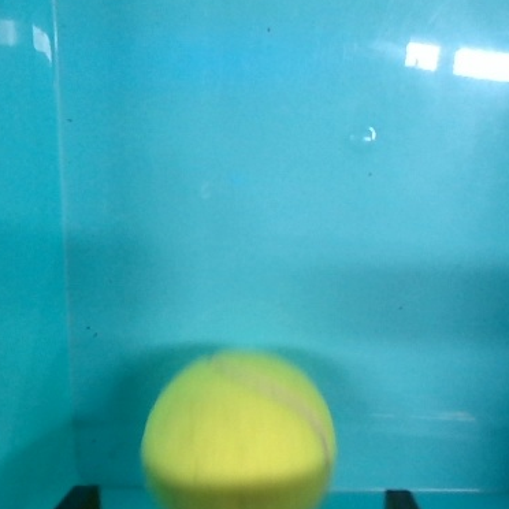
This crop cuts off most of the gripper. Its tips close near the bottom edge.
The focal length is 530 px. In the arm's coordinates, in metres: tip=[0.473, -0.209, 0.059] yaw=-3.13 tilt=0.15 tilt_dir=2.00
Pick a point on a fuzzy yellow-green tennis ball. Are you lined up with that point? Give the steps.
Fuzzy yellow-green tennis ball: pixel (240, 437)
Spot straight below the gripper: (245, 469)
Gap right in the picture ≈ -0.002 m
Gap up in the picture ≈ 0.009 m
Picture right, in the arm's axes = (cos(yaw), sin(yaw)) = (cos(-3.13), sin(-3.13)) = (-1.000, -0.012)
Picture up, in the arm's axes = (-sin(yaw), cos(yaw)) = (0.012, -1.000)
Move = gap right * picture right + gap up * picture up = -0.002 * (-1.000, -0.012) + 0.009 * (0.012, -1.000) = (0.002, -0.009) m
Goal = tip + move = (0.473, -0.209) + (0.002, -0.009) = (0.475, -0.218) m
Distance to move = sqrt(0.002^2 + (-0.009)^2) = 0.009 m
Lined up (within 0.02 m)? 0.009 < 0.02, so yes
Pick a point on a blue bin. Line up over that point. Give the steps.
Blue bin: pixel (434, 193)
Spot straight below the gripper: (245, 469)
Gap right in the picture ≈ 0.075 m
Gap up in the picture ≈ 0.091 m
Picture right, in the arm's axes = (cos(yaw), sin(yaw)) = (cos(-3.13), sin(-3.13)) = (-1.000, -0.012)
Picture up, in the arm's axes = (-sin(yaw), cos(yaw)) = (0.012, -1.000)
Move = gap right * picture right + gap up * picture up = 0.075 * (-1.000, -0.012) + 0.091 * (0.012, -1.000) = (-0.074, -0.092) m
Goal = tip + move = (0.473, -0.209) + (-0.074, -0.092) = (0.399, -0.301) m
Distance to move = sqrt((-0.074)^2 + (-0.092)^2) = 0.118 m
Lined up already (within 0.02 m)? 0.118 >= 0.02, so no
